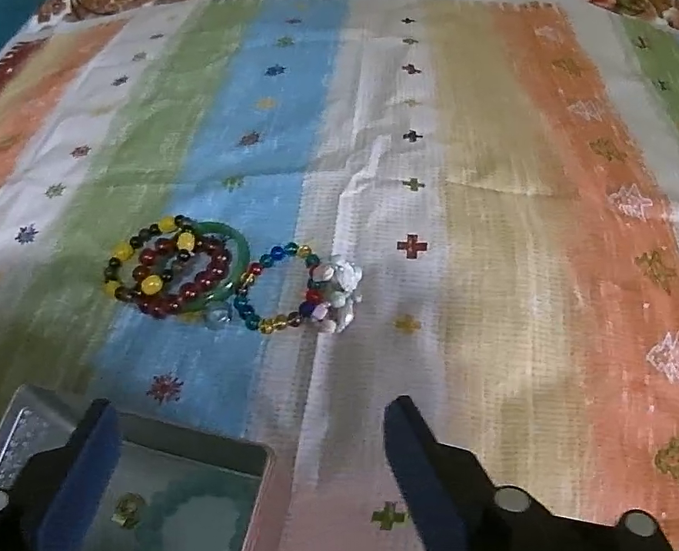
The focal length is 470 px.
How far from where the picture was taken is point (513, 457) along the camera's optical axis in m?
0.233

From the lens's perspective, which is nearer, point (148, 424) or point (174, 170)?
point (148, 424)

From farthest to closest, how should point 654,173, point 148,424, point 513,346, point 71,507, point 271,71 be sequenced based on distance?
point 271,71, point 654,173, point 513,346, point 148,424, point 71,507

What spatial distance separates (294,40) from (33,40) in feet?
1.753

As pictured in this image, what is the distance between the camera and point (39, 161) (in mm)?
419

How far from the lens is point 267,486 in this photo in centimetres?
17.6

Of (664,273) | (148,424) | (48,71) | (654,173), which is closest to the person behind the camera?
(148,424)

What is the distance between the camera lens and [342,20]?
527 millimetres

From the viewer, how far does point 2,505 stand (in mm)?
61

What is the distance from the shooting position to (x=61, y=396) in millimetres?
203

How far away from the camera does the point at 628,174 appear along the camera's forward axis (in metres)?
0.355

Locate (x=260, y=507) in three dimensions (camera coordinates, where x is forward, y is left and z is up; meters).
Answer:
(0.168, 0.029, -0.091)

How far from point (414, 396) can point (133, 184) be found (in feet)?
0.977

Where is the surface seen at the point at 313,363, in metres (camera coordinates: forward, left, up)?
(0.273, 0.015, -0.051)

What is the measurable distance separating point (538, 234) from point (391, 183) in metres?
0.115

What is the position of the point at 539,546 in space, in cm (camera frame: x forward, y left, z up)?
(6.6, -3.6, -4.5)

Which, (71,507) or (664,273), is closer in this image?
(71,507)

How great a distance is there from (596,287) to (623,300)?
0.074 feet

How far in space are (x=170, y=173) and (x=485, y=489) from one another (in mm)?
375

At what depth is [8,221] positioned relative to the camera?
366 millimetres

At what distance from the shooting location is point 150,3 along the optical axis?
0.648 meters

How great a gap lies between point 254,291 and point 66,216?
204 millimetres

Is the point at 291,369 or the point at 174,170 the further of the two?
the point at 174,170
